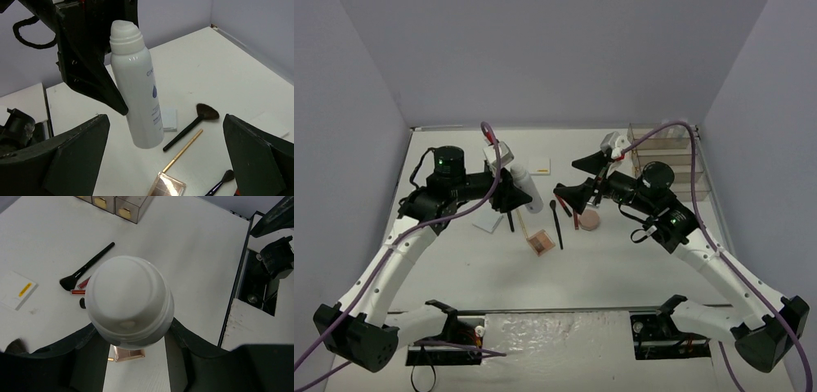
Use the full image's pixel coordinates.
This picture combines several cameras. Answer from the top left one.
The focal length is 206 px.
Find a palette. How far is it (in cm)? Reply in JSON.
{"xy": [166, 190], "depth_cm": 44.9}
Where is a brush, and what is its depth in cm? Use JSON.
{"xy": [190, 123], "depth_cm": 56.7}
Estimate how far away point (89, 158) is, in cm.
11.3
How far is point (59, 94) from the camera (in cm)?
68.5
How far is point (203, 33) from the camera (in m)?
0.868
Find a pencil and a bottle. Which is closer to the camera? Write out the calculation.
Pencil: pixel (182, 150), depth: about 50.8 cm
Bottle: pixel (138, 95), depth: about 22.0 cm
Compare the depths: 22.0 < 50.8
Answer: bottle
